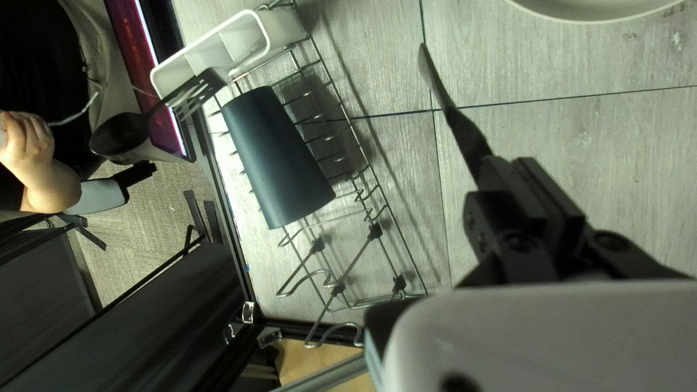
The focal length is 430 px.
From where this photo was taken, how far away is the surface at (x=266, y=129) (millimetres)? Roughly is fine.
I'd estimate 469 millimeters.
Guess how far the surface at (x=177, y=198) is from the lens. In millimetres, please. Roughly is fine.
1936 millimeters or so.
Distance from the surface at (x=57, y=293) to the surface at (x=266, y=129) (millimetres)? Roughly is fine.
Estimated: 2375 millimeters.
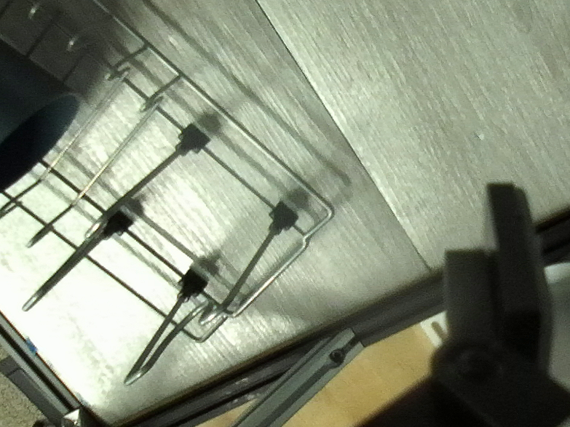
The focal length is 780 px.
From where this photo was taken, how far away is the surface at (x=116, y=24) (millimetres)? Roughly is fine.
I'd estimate 527 millimeters.
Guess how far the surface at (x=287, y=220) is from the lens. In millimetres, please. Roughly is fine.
555 millimeters or so.
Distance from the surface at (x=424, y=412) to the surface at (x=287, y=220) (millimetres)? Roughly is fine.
Estimated: 449 millimeters.
